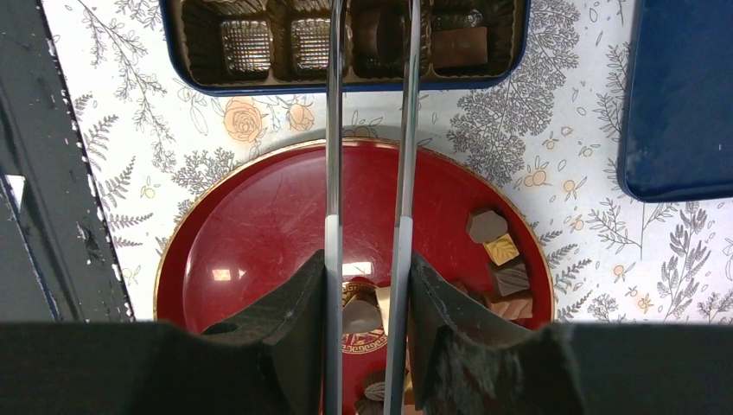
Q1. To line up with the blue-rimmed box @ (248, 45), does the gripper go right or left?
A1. left

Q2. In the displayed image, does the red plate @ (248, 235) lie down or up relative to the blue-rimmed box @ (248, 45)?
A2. down

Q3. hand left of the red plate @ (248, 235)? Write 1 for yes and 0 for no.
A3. 0

